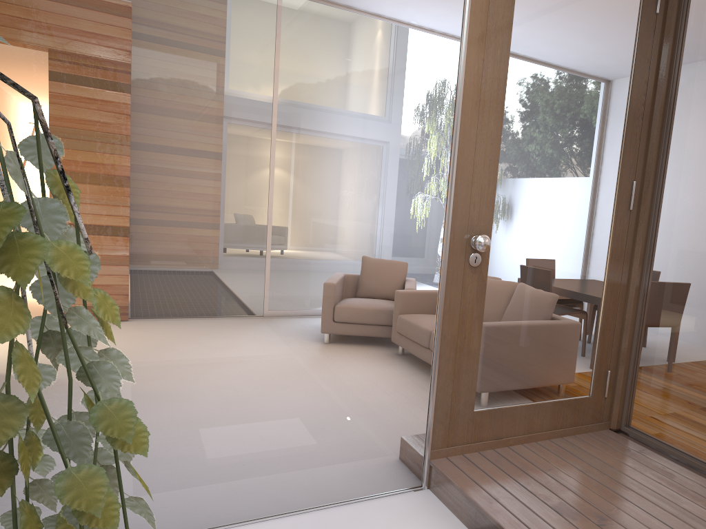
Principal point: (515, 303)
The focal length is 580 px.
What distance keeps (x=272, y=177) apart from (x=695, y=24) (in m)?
2.07

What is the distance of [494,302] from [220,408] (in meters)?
1.16

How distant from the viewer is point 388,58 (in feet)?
7.12

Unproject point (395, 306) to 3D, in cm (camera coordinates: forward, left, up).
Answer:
(236, 49, -1)

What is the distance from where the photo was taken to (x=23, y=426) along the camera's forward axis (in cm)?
23

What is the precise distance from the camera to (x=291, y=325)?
7.05ft

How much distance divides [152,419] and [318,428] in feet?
1.85

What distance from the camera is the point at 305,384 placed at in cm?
222

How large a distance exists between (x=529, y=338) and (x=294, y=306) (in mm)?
1099

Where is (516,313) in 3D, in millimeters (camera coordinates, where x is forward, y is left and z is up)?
(2707, -3, -44)

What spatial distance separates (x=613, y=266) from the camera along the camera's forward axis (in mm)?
2979

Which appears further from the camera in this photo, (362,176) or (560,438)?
(560,438)

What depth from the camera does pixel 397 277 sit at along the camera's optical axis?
2345 millimetres

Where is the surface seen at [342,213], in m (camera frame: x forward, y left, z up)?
(2.18, 0.66, 0.34)

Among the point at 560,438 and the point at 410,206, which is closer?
the point at 410,206

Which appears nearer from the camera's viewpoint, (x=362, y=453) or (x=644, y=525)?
(x=644, y=525)

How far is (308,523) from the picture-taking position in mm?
2227

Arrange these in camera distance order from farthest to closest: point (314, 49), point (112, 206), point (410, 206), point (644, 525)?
point (410, 206) > point (644, 525) > point (314, 49) > point (112, 206)

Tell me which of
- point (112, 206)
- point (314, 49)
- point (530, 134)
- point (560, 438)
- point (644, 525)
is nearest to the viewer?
point (112, 206)

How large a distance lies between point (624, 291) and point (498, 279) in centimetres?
79

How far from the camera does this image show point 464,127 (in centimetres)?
238

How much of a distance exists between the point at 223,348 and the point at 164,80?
887 mm

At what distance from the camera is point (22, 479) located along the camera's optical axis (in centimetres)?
179
